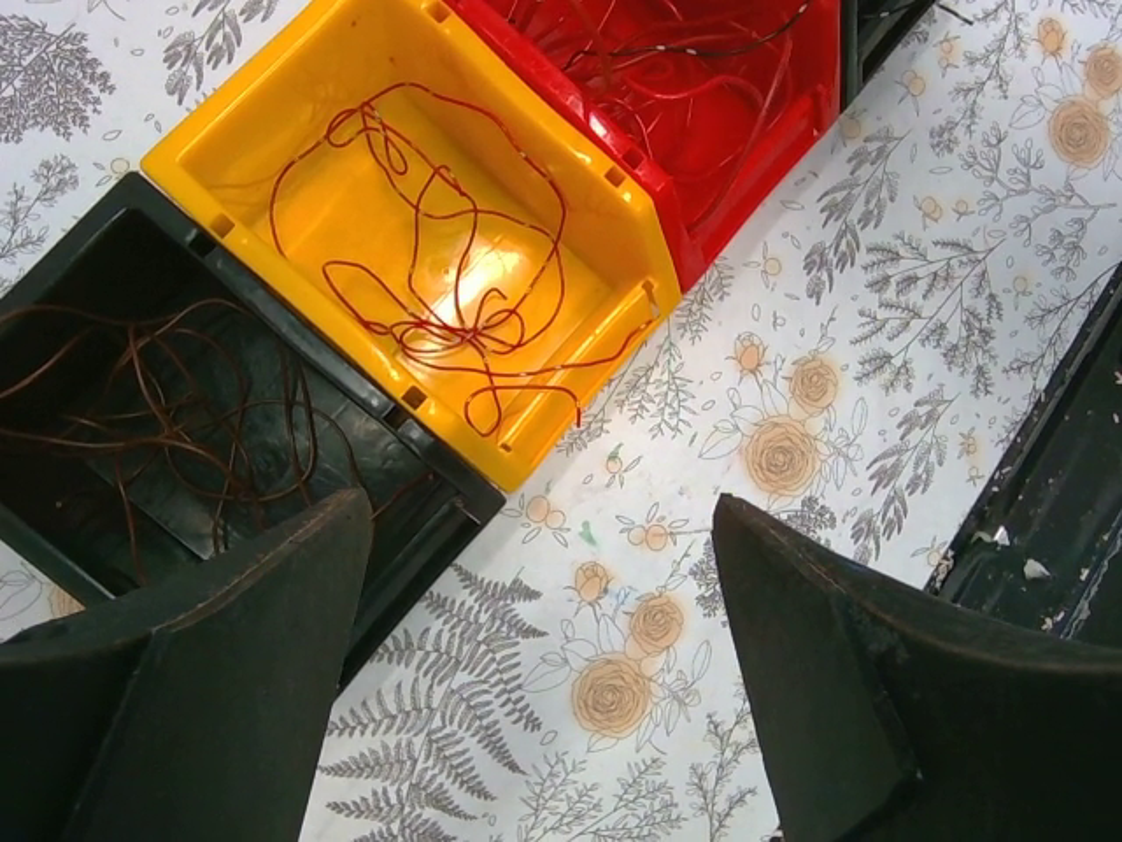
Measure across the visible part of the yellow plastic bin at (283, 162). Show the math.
Actual span ~ 17.8 cm
Edge pixels: (257, 56), (609, 374)
Span in pixels = sqrt((609 - 257)**2 + (374 - 56)**2) = 474 px
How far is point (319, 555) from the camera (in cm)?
11.8
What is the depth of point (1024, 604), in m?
0.377
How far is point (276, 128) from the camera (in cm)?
26.6
